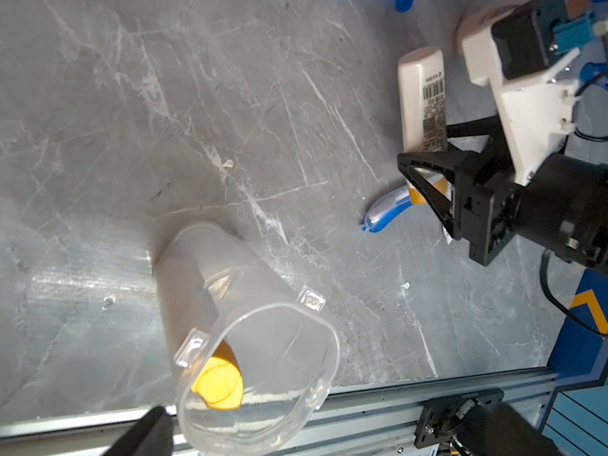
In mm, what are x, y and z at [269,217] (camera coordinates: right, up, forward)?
(-28, 9, 307)

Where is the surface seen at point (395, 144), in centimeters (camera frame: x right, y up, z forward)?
(9.1, 7.8, 34.7)

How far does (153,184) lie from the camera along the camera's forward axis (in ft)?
0.851

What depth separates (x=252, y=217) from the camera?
30.0cm

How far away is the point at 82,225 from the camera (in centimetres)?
24.7

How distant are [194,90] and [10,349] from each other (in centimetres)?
19.9

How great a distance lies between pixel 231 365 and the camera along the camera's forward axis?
0.184 meters

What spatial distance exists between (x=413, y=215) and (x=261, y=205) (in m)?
0.178

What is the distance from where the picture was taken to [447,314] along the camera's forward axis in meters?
0.469

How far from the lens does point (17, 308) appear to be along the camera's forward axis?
245 mm

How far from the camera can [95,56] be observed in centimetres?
22.4

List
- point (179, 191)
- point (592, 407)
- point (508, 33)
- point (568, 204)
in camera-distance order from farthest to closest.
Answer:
point (592, 407) → point (179, 191) → point (568, 204) → point (508, 33)

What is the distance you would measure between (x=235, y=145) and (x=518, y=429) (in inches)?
9.54

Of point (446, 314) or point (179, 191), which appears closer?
point (179, 191)

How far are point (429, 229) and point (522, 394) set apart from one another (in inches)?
18.41

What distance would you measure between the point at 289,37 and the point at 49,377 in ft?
0.934

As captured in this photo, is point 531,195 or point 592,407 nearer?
point 531,195

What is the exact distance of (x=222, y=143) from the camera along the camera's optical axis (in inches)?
10.72

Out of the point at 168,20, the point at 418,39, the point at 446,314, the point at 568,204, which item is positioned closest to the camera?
the point at 568,204

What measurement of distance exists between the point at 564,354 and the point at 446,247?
51.1 cm

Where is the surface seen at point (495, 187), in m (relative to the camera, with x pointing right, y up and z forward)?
(0.122, 0.024, 0.218)

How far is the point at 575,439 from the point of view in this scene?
0.675 m

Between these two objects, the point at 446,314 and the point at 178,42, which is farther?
the point at 446,314
